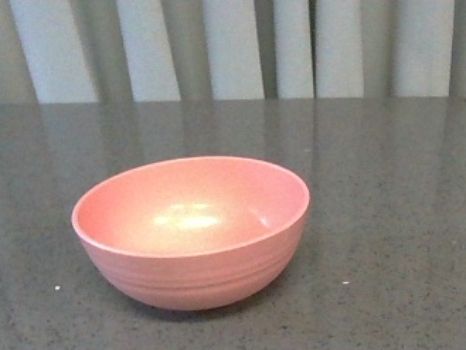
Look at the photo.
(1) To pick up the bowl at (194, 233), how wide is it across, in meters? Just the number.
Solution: 0.12
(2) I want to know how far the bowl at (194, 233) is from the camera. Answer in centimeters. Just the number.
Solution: 40
